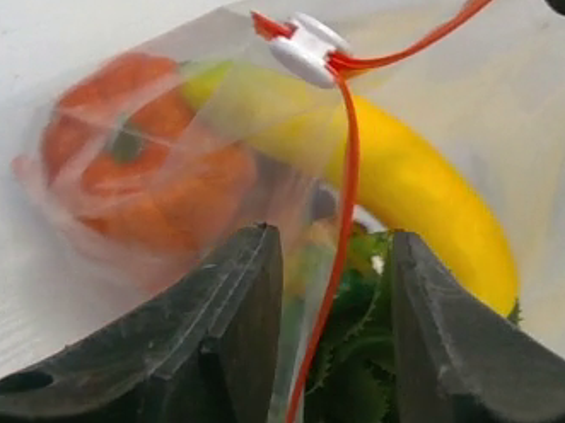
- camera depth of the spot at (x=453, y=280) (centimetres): 10.9
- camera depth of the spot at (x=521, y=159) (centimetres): 50.5
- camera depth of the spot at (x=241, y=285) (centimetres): 10.9
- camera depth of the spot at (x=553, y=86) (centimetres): 54.0
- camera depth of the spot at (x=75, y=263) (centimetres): 37.5
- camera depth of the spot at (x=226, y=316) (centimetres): 9.8
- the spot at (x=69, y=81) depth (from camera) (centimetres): 40.1
